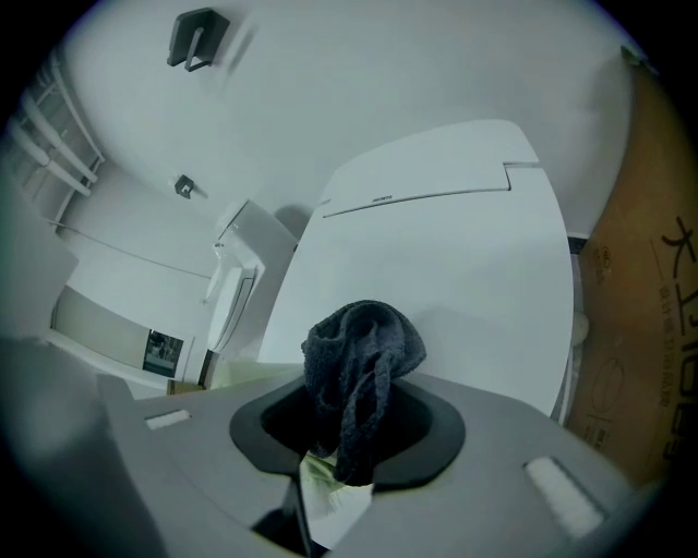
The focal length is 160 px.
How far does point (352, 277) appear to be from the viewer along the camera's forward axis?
0.673ft

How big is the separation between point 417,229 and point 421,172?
0.104 meters

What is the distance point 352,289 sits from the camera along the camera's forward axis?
198 millimetres

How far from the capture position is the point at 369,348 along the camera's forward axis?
0.273 ft

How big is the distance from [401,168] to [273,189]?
0.751 m

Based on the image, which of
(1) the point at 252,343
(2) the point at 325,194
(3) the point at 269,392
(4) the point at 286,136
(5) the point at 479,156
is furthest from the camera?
(1) the point at 252,343

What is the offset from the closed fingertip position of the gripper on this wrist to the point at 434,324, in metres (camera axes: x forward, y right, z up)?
(0.022, 0.081, 0.019)

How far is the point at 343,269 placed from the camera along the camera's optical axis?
22.1 centimetres

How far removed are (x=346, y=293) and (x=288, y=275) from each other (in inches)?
6.26

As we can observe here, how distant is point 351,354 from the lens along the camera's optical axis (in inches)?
3.24

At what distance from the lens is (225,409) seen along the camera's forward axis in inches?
1.83

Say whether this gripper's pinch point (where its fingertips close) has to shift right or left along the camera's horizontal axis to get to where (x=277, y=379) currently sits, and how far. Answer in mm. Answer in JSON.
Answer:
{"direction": "left", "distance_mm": 30}

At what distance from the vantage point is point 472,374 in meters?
0.097

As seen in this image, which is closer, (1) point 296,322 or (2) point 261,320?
(1) point 296,322

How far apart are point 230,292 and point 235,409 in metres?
0.798

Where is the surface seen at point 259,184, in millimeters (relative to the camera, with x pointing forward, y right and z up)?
(721, -467, 521)

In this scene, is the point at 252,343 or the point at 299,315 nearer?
the point at 299,315

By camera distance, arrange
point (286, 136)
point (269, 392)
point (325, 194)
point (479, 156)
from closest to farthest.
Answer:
point (269, 392), point (479, 156), point (325, 194), point (286, 136)

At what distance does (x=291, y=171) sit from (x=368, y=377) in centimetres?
76.0

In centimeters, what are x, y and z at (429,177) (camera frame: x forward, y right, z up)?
(18.5, 10.9, 14.4)

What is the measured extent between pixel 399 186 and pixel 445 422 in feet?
0.848

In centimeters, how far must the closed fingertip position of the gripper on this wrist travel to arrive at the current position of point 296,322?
15.4

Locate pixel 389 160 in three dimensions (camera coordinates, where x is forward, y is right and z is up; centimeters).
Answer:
(25.1, 7.5, 22.3)

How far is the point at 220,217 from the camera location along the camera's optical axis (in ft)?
2.150

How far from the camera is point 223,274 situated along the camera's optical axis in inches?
53.73

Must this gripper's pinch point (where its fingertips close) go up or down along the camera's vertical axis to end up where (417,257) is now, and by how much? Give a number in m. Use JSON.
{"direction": "up", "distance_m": 0.080}

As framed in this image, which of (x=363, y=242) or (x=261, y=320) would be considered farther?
(x=261, y=320)
